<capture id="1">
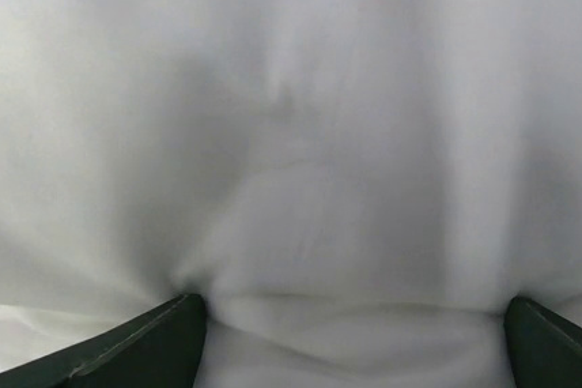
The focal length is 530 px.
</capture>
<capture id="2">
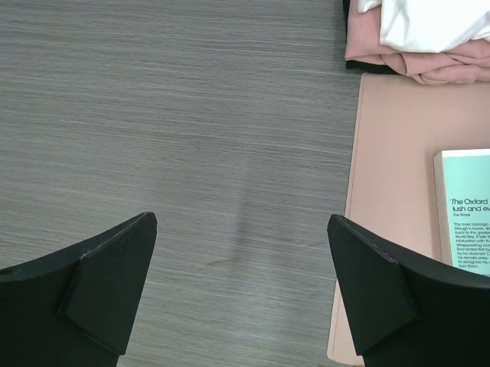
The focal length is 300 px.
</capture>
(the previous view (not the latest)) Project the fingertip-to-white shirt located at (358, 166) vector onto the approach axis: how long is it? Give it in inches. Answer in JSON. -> {"value_in": 0.8}
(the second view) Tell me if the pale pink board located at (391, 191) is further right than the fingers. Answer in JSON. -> {"value": true}
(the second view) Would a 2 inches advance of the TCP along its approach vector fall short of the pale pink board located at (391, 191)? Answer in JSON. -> {"value": true}
